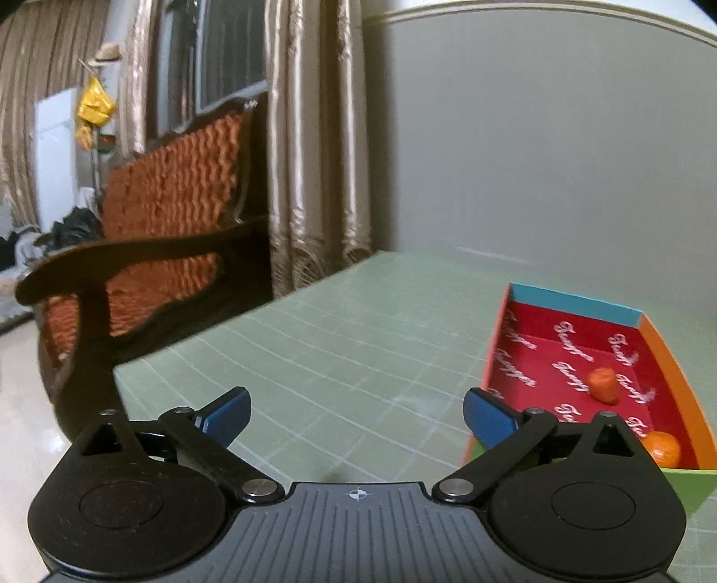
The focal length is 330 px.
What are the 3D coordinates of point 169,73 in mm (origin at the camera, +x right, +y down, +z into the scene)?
(-1063, -1330, 1321)

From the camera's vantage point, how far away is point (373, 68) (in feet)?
1.993

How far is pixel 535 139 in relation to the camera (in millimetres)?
484

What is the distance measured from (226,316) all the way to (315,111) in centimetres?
49.9

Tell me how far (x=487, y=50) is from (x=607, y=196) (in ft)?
1.154

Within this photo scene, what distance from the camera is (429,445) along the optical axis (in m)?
0.213

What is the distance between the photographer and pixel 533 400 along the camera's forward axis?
24.5 cm

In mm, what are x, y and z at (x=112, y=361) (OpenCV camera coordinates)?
(-469, 100, 511)

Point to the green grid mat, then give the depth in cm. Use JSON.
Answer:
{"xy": [336, 350], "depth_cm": 33.1}

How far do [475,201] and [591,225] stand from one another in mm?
231

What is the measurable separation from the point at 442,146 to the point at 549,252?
0.291 m

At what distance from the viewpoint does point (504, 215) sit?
1.871ft

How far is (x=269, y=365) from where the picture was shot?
304mm

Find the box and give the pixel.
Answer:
(663,354)

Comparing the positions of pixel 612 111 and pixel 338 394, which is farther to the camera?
pixel 612 111

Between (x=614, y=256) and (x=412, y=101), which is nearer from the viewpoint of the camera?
(x=614, y=256)

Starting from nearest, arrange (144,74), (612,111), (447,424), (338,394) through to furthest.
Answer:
(447,424)
(338,394)
(612,111)
(144,74)

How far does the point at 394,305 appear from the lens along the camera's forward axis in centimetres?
43.0

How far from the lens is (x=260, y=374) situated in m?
0.290
